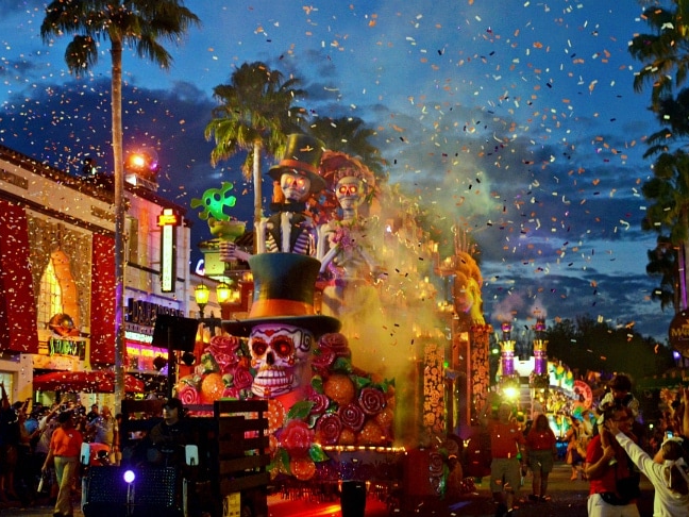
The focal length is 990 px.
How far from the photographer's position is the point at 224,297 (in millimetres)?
30411

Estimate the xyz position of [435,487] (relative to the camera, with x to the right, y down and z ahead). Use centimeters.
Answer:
(176, 443, 1922)

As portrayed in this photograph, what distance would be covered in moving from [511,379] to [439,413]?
93.7 feet

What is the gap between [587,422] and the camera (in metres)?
10.3

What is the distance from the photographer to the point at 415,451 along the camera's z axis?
62.4ft

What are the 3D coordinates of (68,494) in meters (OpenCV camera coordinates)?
(-4.15, 3.54, 14.91)

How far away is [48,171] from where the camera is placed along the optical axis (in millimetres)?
35297

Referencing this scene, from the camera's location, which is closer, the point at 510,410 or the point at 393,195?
the point at 510,410

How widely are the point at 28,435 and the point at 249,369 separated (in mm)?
4656

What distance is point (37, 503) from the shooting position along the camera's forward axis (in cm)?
1991

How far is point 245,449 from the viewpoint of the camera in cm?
1345

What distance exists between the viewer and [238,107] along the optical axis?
3731cm

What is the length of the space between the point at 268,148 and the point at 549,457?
66.3 ft

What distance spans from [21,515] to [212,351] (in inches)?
191

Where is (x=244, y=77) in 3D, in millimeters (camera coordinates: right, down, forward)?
(-3776, -6813, 37316)

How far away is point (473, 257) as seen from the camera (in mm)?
32001

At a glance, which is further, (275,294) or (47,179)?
(47,179)

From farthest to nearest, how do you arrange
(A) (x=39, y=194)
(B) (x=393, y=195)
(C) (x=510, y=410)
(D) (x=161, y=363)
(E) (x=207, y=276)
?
1. (E) (x=207, y=276)
2. (A) (x=39, y=194)
3. (B) (x=393, y=195)
4. (C) (x=510, y=410)
5. (D) (x=161, y=363)

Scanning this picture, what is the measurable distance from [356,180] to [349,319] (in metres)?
3.21

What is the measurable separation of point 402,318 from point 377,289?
106cm

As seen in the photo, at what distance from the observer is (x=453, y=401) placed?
26.8 m

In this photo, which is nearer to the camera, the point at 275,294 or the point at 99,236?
the point at 275,294

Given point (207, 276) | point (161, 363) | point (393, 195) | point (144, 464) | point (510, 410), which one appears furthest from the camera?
point (207, 276)
